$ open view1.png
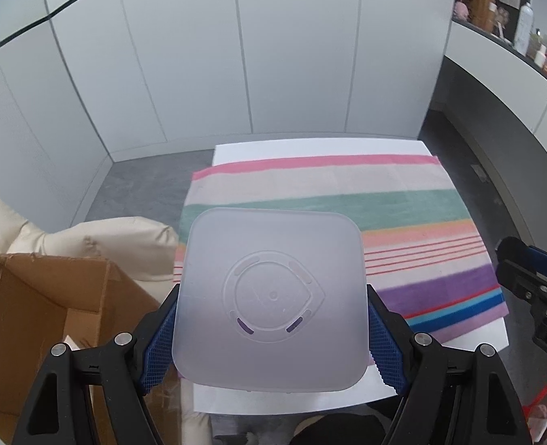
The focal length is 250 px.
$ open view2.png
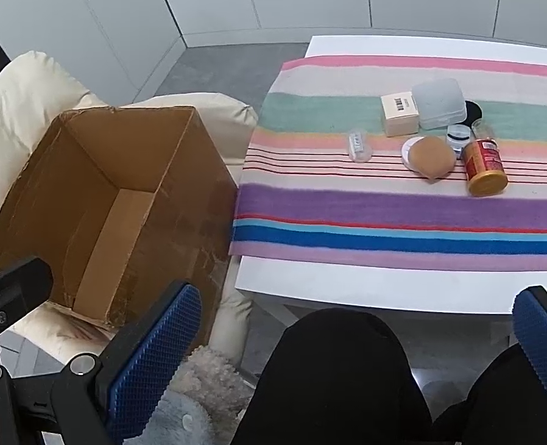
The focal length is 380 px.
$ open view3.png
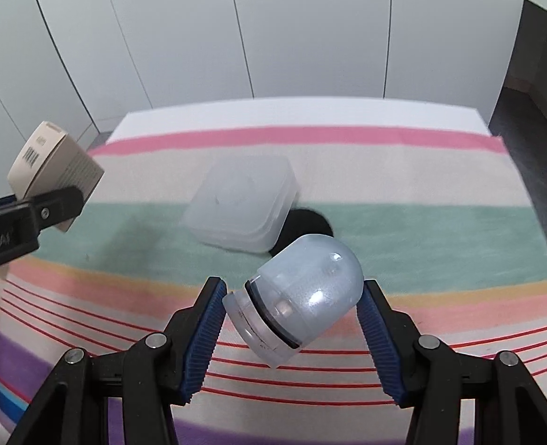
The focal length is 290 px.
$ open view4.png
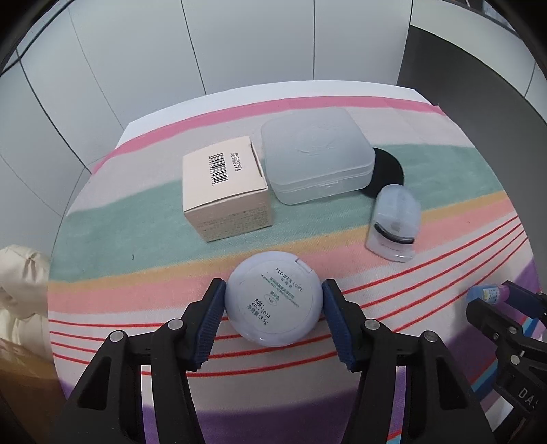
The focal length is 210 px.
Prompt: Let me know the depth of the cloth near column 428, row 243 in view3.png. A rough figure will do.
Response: around 214 mm

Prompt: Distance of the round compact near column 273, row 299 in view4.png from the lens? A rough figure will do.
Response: around 110 mm

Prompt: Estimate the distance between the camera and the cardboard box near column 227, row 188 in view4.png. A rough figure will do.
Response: around 124 mm

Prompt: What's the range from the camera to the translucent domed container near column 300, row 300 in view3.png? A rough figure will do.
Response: around 104 mm

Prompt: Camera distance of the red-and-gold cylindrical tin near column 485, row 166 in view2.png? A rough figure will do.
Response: around 442 mm

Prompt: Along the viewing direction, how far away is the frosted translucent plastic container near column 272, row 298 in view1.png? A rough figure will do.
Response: around 100 mm

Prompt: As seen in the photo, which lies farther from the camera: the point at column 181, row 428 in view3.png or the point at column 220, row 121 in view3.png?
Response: the point at column 220, row 121 in view3.png

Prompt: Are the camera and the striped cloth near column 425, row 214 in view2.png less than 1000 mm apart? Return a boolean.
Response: true

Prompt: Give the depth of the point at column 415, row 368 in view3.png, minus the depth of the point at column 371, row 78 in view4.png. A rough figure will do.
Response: -694 mm

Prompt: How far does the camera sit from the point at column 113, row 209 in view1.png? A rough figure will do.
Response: around 1136 mm

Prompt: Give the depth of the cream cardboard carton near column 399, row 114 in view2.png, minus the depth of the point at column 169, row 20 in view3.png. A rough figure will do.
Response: -260 mm

